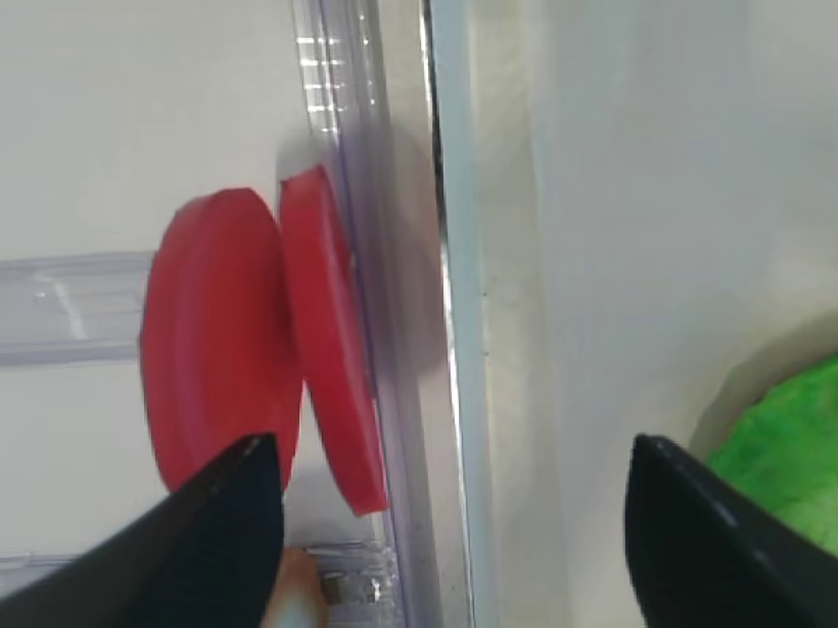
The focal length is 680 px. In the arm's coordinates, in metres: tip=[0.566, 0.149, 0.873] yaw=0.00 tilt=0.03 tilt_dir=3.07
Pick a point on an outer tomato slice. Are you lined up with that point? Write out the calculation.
Outer tomato slice: at (217, 350)
Where the gripper would land: (459, 284)
Offset right in the image ≈ -0.048 m
Offset up in the image ≈ 0.012 m (measured in the arm's xy plane; from this camera angle, the point appears below the landing spot)
Image right, in the arm's axes = (cos(yaw), sin(yaw)) = (cos(0.00), sin(0.00)) = (1.000, 0.000)
Image up, in the arm's axes = (-sin(yaw), cos(yaw)) = (0.000, 1.000)
Move = offset right × image right + offset up × image up = -0.048 × (1.000, 0.000) + 0.012 × (0.000, 1.000) = (-0.048, 0.012) m
Target = tip + move = (0.566, 0.149) + (-0.048, 0.012) = (0.518, 0.161) m
Distance to move = √((-0.048)² + 0.012²) = 0.049 m
Lined up (within 0.02 m)? 0.049 ≥ 0.02, so no
